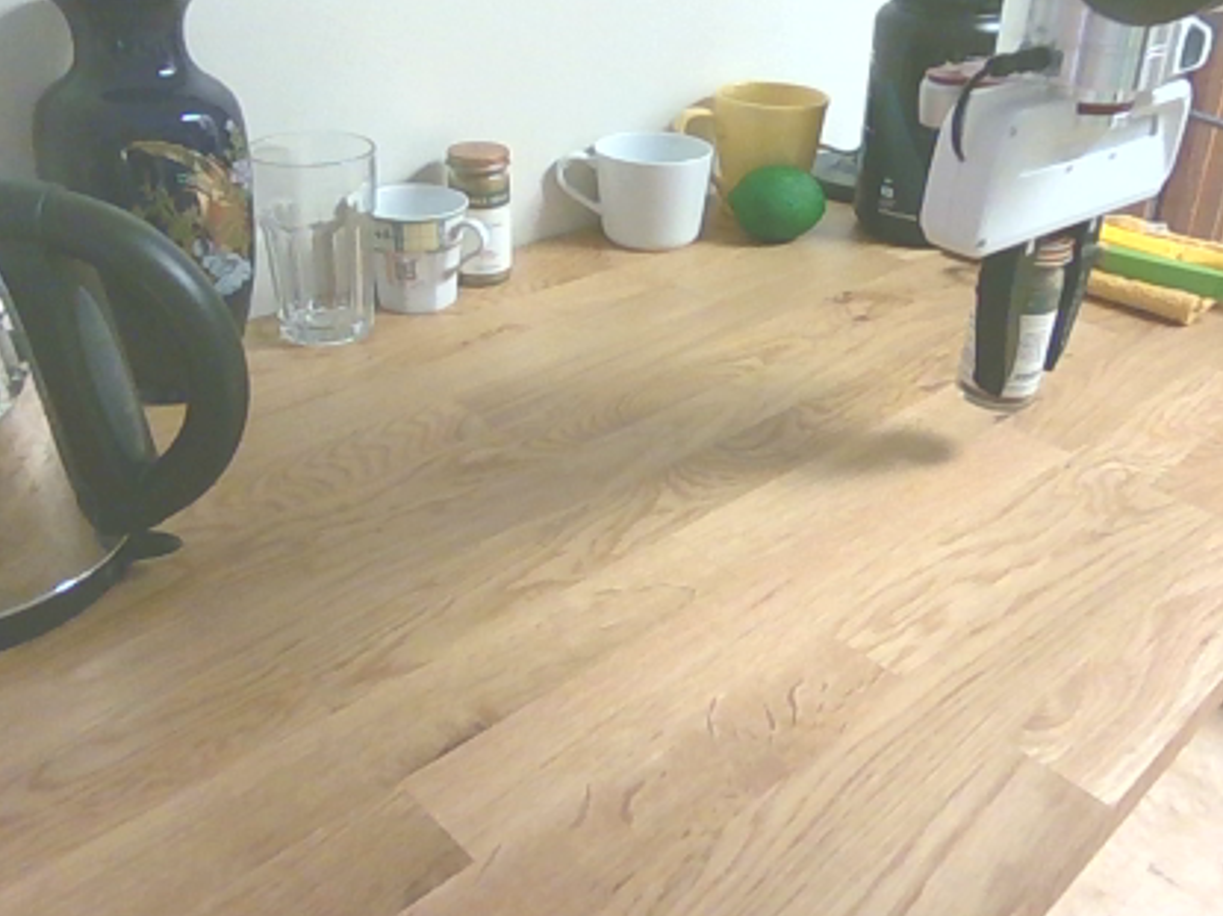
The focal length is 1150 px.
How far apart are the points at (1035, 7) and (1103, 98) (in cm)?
5.9
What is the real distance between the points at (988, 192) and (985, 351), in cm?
13.2
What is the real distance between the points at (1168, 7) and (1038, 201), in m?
0.158
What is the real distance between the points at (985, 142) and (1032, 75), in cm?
5.5
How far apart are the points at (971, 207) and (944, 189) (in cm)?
1.7
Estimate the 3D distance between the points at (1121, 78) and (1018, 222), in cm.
8.5
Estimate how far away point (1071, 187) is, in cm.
61.1
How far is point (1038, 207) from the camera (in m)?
0.597
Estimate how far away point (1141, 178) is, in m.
0.659
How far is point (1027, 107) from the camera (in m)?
0.558
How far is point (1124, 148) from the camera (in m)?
0.634
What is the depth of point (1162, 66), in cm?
57.7
